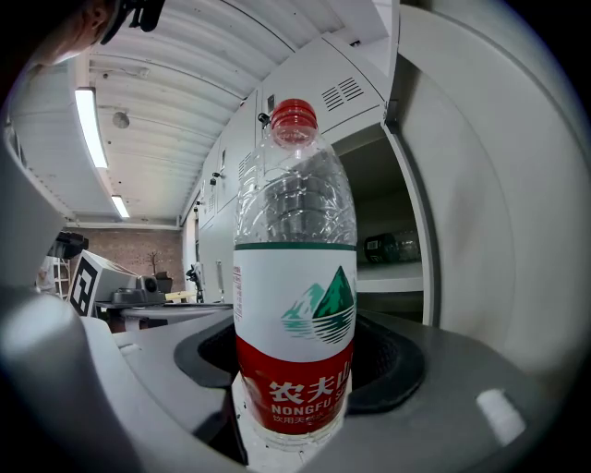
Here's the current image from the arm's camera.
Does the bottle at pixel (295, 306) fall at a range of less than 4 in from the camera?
yes

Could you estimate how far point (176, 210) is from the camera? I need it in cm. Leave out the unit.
333.9

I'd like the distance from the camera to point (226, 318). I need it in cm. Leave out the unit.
7.1

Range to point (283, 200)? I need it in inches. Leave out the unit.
2.5

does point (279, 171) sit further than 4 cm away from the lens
yes

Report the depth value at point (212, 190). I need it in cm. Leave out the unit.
53.2

